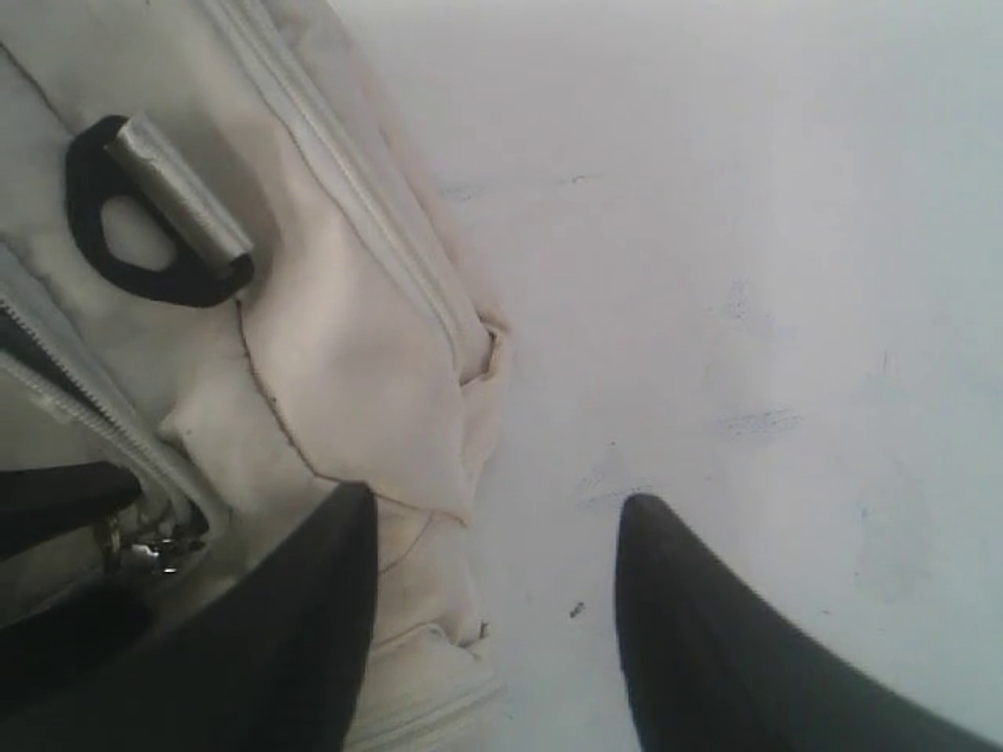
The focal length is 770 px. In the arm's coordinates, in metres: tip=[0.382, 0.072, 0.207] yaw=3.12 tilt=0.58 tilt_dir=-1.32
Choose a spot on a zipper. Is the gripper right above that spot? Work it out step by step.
Zipper: at (284, 85)
Going straight down, the gripper lands at: (573, 524)
Offset right in the picture ≈ -0.055 m
Offset up in the picture ≈ 0.102 m
Picture right, in the arm's axes = (cos(yaw), sin(yaw)) = (cos(3.12), sin(3.12)) = (-1.000, 0.022)
Picture up, in the arm's axes = (-sin(yaw), cos(yaw)) = (-0.022, -1.000)
Move = offset right × picture right + offset up × picture up = -0.055 × (-1.000, 0.022) + 0.102 × (-0.022, -1.000) = (0.053, -0.103) m
Target = tip + move = (0.382, 0.072) + (0.053, -0.103) = (0.435, -0.031) m
Length of the move = √(0.053² + (-0.103)²) = 0.116 m
Lined up (within 0.02 m)? 0.116 ≥ 0.02, so no
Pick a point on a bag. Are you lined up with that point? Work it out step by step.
Bag: at (253, 321)
Going straight down, the gripper lands at: (573, 524)
Offset right in the picture ≈ -0.064 m
Offset up in the picture ≈ 0.049 m
Picture right, in the arm's axes = (cos(yaw), sin(yaw)) = (cos(3.12), sin(3.12)) = (-1.000, 0.022)
Picture up, in the arm's axes = (-sin(yaw), cos(yaw)) = (-0.022, -1.000)
Move = offset right × picture right + offset up × picture up = -0.064 × (-1.000, 0.022) + 0.049 × (-0.022, -1.000) = (0.063, -0.050) m
Target = tip + move = (0.382, 0.072) + (0.063, -0.050) = (0.445, 0.022) m
Length of the move = √(0.063² + (-0.050)²) = 0.080 m
Lined up (within 0.02 m)? 0.080 ≥ 0.02, so no
